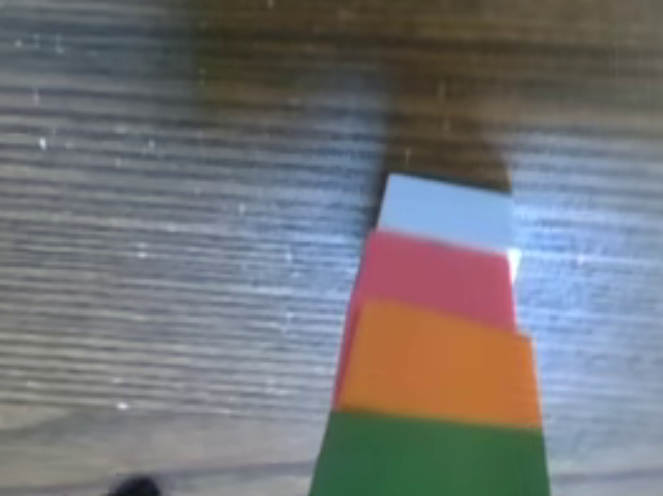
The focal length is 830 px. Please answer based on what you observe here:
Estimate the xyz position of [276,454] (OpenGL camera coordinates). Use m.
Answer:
(-0.013, -0.050, -0.201)

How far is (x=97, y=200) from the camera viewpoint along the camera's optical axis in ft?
0.59

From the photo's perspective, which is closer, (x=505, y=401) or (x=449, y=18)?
(x=505, y=401)

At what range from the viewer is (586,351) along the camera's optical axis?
0.18 m

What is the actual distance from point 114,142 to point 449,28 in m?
0.07

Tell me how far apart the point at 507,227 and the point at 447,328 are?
0.04 meters

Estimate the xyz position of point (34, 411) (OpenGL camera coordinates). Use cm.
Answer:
(-7.0, -3.9, -20.5)

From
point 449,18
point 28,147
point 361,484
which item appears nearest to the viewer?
point 361,484

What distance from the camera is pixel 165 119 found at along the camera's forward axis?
170 millimetres

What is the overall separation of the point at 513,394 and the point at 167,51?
0.322 feet

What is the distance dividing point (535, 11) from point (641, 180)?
0.131 ft

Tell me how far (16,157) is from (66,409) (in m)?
0.06

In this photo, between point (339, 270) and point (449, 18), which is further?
point (339, 270)

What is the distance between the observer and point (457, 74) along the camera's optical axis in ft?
0.52

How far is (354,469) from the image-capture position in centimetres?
9.4

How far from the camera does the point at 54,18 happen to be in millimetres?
164

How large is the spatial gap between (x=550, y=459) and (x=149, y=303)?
0.10 metres

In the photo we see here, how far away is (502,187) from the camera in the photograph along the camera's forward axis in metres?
0.17

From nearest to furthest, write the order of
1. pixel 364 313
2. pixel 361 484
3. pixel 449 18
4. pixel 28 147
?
pixel 361 484, pixel 364 313, pixel 449 18, pixel 28 147

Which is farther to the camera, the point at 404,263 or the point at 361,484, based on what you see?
the point at 404,263

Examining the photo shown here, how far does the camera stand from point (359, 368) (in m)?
0.11

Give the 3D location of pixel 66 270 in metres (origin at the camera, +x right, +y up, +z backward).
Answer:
(-0.057, -0.005, -0.187)

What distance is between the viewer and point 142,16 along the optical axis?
16.2 cm
